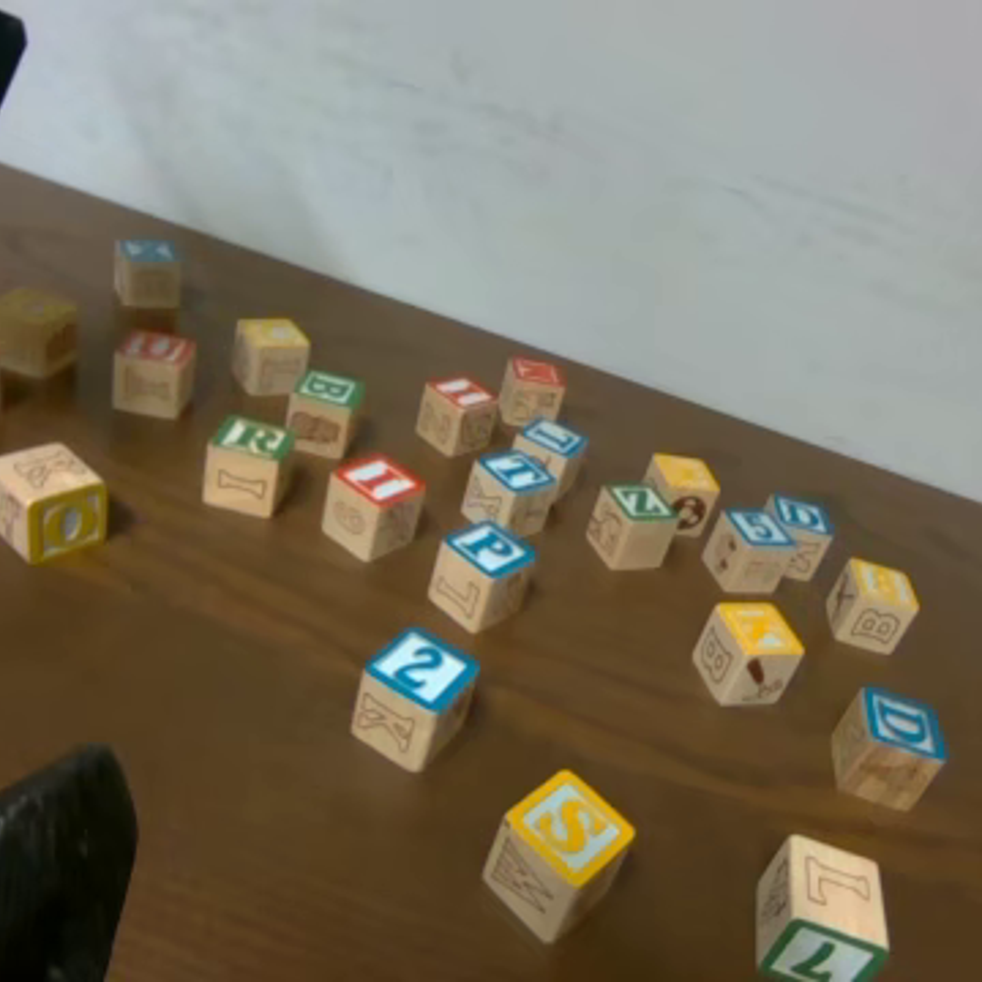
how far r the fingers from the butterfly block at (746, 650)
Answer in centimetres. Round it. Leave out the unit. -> 27
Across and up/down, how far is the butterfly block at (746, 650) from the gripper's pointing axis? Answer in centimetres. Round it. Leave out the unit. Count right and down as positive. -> 7, 13
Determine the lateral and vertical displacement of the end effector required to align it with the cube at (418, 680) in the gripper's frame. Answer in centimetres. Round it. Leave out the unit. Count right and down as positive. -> -5, 11
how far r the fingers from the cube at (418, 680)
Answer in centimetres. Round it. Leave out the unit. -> 20
